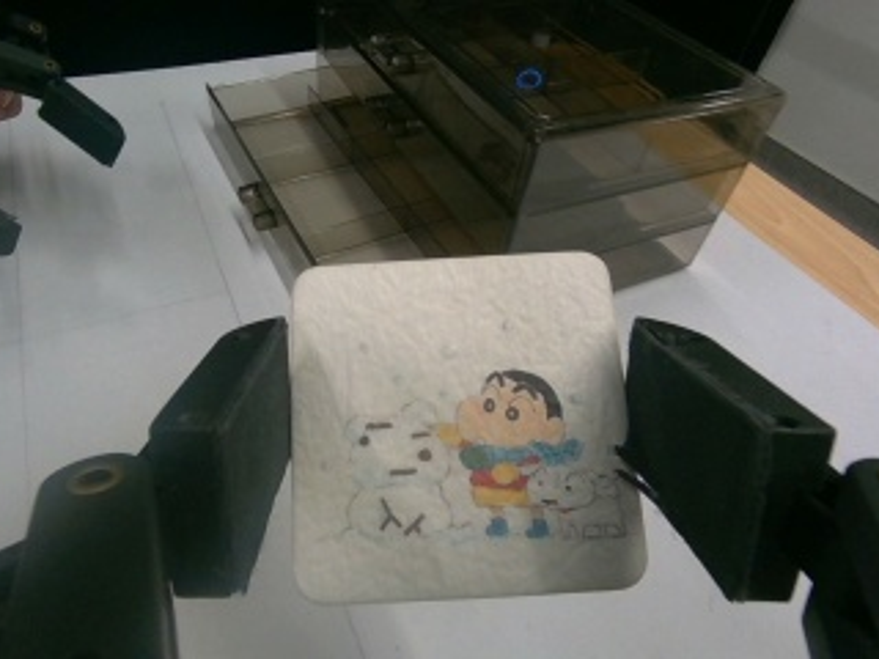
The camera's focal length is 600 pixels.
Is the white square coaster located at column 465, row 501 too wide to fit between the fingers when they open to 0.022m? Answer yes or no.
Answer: yes
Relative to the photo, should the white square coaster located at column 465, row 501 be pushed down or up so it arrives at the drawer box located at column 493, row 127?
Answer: up
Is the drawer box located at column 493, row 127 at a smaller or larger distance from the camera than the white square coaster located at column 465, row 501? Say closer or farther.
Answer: farther
